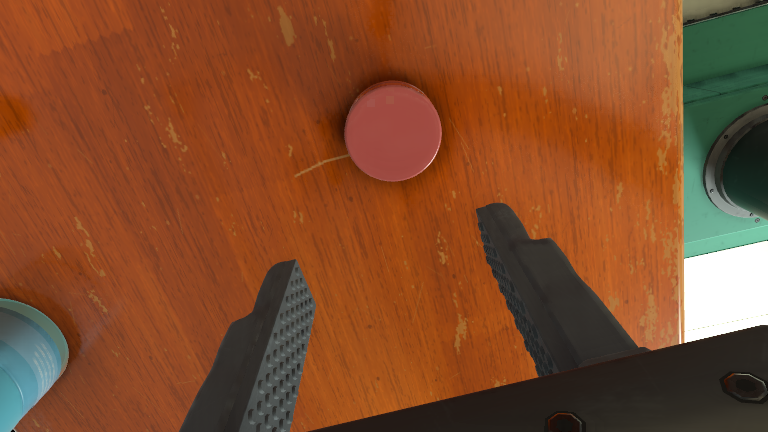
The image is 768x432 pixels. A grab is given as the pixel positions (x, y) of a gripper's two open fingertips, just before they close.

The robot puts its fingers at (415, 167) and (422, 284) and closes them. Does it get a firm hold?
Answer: No

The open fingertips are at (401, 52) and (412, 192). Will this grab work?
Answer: Yes

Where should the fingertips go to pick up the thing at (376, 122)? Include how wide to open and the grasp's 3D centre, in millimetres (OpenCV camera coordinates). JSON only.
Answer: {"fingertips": [[324, 136], [463, 119]], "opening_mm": 61, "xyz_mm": [4, -39, 198]}

